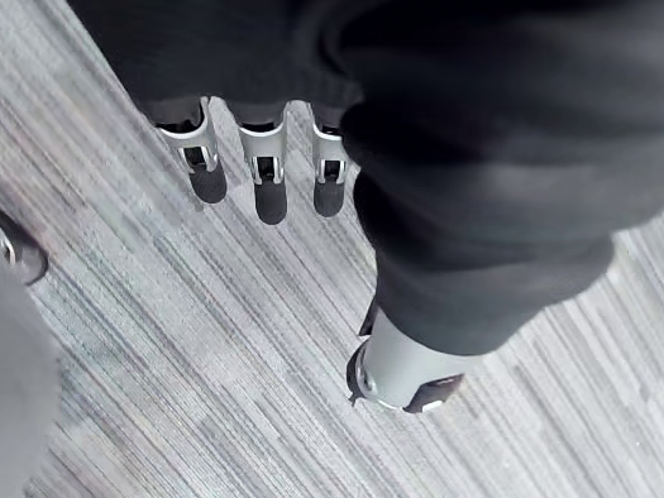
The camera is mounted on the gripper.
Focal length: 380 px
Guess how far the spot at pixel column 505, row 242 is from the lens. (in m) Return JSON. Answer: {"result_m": 0.078}
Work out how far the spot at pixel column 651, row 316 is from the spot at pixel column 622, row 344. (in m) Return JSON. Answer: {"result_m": 0.133}
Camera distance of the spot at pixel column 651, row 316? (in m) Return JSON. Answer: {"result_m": 0.913}
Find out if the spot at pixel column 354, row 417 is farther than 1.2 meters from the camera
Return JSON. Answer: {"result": false}
